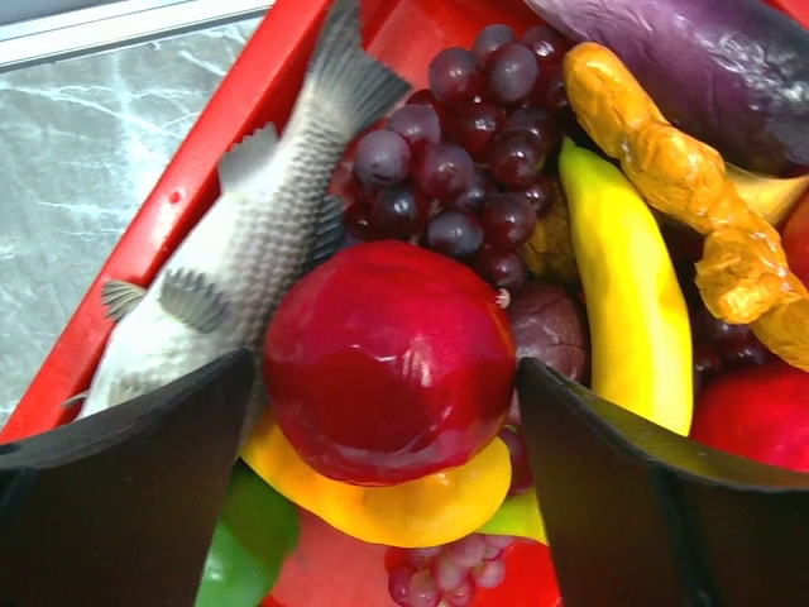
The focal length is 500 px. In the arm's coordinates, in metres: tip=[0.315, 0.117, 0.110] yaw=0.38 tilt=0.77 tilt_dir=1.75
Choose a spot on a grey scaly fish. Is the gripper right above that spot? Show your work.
Grey scaly fish: at (240, 266)
Spot straight below the gripper: (383, 365)
Offset right in the image ≈ -0.042 m
Offset up in the image ≈ 0.029 m
Image right, in the arm's axes = (cos(yaw), sin(yaw)) = (cos(0.38), sin(0.38)) = (0.929, 0.371)
Image up, in the arm's axes = (-sin(yaw), cos(yaw)) = (-0.371, 0.929)
Move = offset right · image right + offset up · image up = -0.042 · (0.929, 0.371) + 0.029 · (-0.371, 0.929) = (-0.050, 0.011) m
Goal = tip + move = (0.315, 0.117) + (-0.050, 0.011) = (0.265, 0.128) m
Length of the move = √((-0.050)² + 0.011²) = 0.051 m
Lined up (within 0.02 m)? 0.051 ≥ 0.02, so no
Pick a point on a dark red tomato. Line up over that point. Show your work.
Dark red tomato: at (379, 361)
Spot straight below the gripper: (383, 365)
Offset right in the image ≈ -0.004 m
Offset up in the image ≈ 0.008 m
Image right, in the arm's axes = (cos(yaw), sin(yaw)) = (cos(0.38), sin(0.38)) = (0.929, 0.371)
Image up, in the arm's axes = (-sin(yaw), cos(yaw)) = (-0.371, 0.929)
Move = offset right · image right + offset up · image up = -0.004 · (0.929, 0.371) + 0.008 · (-0.371, 0.929) = (-0.007, 0.006) m
Goal = tip + move = (0.315, 0.117) + (-0.007, 0.006) = (0.308, 0.123) m
Length of the move = √((-0.007)² + 0.006²) = 0.009 m
Already lined up (within 0.02 m)? 0.009 < 0.02, so yes
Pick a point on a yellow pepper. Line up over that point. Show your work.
Yellow pepper: at (405, 506)
Spot straight below the gripper: (383, 365)
Offset right in the image ≈ 0.012 m
Offset up in the image ≈ -0.060 m
Image right, in the arm's axes = (cos(yaw), sin(yaw)) = (cos(0.38), sin(0.38)) = (0.929, 0.371)
Image up, in the arm's axes = (-sin(yaw), cos(yaw)) = (-0.371, 0.929)
Move = offset right · image right + offset up · image up = 0.012 · (0.929, 0.371) + (-0.060) · (-0.371, 0.929) = (0.033, -0.051) m
Goal = tip + move = (0.315, 0.117) + (0.033, -0.051) = (0.348, 0.066) m
Length of the move = √(0.033² + (-0.051)²) = 0.061 m
Already lined up (within 0.02 m)? 0.061 ≥ 0.02, so no
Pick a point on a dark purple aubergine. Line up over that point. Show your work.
Dark purple aubergine: at (721, 63)
Spot straight below the gripper: (383, 365)
Offset right in the image ≈ 0.113 m
Offset up in the image ≈ 0.097 m
Image right, in the arm's axes = (cos(yaw), sin(yaw)) = (cos(0.38), sin(0.38)) = (0.929, 0.371)
Image up, in the arm's axes = (-sin(yaw), cos(yaw)) = (-0.371, 0.929)
Move = offset right · image right + offset up · image up = 0.113 · (0.929, 0.371) + 0.097 · (-0.371, 0.929) = (0.069, 0.132) m
Goal = tip + move = (0.315, 0.117) + (0.069, 0.132) = (0.384, 0.249) m
Length of the move = √(0.069² + 0.132²) = 0.149 m
Already lined up (within 0.02 m)? 0.149 ≥ 0.02, so no
